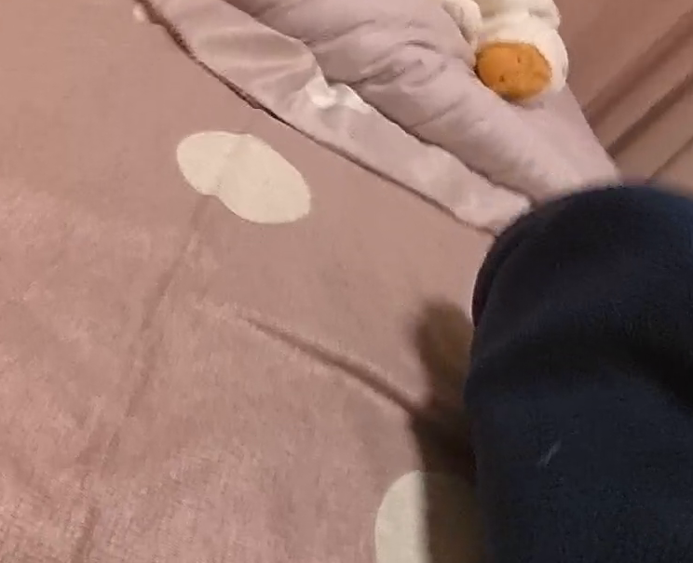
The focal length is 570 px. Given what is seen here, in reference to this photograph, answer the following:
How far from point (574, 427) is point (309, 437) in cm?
7.2

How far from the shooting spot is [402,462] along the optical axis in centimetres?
17.1

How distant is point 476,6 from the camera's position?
0.557 metres

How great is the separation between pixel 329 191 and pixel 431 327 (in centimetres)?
8.6

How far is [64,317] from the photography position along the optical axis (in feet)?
0.449

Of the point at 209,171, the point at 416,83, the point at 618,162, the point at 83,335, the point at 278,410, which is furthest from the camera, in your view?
the point at 618,162

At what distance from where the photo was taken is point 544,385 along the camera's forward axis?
145 mm

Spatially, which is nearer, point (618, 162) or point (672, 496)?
point (672, 496)

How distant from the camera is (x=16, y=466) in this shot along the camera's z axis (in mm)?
101

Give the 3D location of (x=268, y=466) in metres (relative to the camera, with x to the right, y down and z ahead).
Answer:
(-0.020, 0.047, 0.140)

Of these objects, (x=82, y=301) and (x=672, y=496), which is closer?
(x=672, y=496)

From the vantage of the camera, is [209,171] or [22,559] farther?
[209,171]

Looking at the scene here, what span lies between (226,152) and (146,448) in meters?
0.159

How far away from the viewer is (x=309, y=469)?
5.80 inches

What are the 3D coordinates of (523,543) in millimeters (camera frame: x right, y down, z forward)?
(42, 60, 120)

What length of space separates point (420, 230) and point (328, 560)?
0.212 meters

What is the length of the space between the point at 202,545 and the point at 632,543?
3.74 inches

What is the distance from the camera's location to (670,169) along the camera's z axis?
132.5 cm

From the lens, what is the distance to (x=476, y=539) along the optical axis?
0.539ft

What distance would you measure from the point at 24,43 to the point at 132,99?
65 mm

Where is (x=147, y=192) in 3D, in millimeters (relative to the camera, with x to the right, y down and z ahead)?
(-70, -34, 196)

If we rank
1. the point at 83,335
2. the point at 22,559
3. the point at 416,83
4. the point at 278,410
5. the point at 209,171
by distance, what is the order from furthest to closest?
the point at 416,83 → the point at 209,171 → the point at 278,410 → the point at 83,335 → the point at 22,559

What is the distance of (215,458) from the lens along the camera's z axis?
0.133 meters
